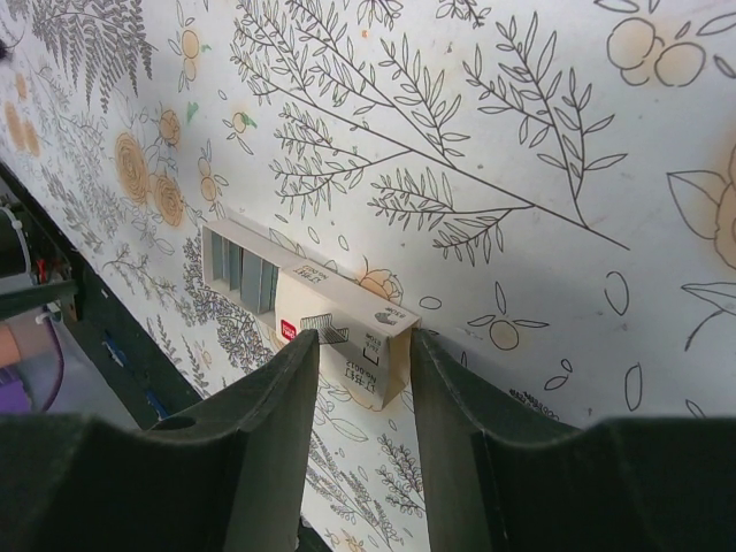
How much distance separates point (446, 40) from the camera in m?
0.12

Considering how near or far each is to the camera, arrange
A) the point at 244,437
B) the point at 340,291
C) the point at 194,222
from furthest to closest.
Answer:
the point at 194,222 > the point at 340,291 > the point at 244,437

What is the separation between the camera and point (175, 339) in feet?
0.93

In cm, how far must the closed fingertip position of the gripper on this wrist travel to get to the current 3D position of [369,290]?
2.0

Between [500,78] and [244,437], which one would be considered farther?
[500,78]

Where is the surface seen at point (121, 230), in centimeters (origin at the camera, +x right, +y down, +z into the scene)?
(-16.1, -3.3, 29.2)

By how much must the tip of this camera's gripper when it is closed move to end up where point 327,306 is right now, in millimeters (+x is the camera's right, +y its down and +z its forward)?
(-13, -10, 5)

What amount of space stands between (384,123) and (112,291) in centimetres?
29.1

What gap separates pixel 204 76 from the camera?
189mm

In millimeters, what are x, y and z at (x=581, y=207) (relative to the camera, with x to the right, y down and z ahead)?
(51, -18, 108)

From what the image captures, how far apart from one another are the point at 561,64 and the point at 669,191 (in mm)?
37

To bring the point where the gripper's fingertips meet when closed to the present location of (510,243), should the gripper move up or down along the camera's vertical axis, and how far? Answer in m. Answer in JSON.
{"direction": "up", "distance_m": 0.029}

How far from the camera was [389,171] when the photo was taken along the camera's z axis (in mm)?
141

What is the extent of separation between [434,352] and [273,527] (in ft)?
0.19

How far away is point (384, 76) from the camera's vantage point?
13.3 centimetres

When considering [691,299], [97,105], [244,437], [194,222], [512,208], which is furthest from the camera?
[97,105]

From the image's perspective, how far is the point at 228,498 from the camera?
0.06 m

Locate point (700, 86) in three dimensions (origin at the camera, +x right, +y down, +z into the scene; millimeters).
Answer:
(65, -38, 87)

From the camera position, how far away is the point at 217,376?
26.0 cm

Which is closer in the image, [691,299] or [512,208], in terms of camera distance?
[691,299]

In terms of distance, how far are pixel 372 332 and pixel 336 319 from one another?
0.02 metres

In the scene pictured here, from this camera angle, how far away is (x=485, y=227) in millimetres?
125

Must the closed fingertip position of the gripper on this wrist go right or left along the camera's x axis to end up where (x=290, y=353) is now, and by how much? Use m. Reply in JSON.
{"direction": "left", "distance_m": 0.019}

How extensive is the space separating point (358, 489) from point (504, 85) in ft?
0.56

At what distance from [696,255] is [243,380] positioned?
0.10 metres

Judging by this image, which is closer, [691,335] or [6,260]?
[691,335]

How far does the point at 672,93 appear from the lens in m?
0.09
